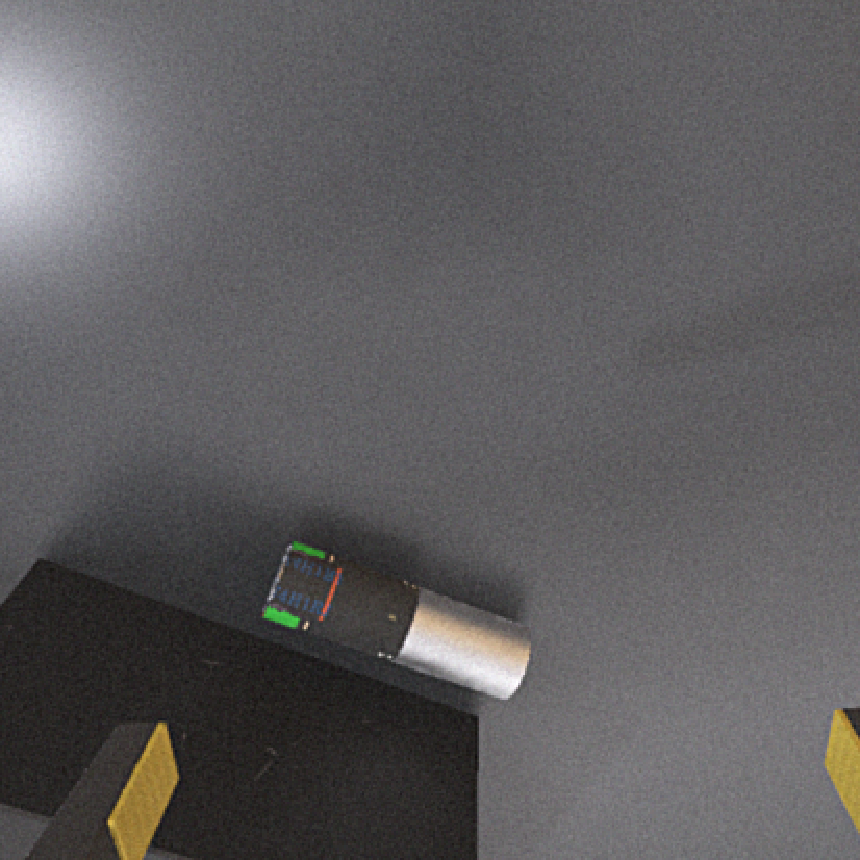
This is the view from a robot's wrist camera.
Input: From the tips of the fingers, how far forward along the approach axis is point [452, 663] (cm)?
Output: 9.4 cm
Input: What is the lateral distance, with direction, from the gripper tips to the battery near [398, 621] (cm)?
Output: 2.5 cm left
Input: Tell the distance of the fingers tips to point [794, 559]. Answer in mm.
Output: 148 mm
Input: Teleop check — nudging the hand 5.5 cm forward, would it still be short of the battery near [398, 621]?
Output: yes
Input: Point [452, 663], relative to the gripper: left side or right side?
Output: left
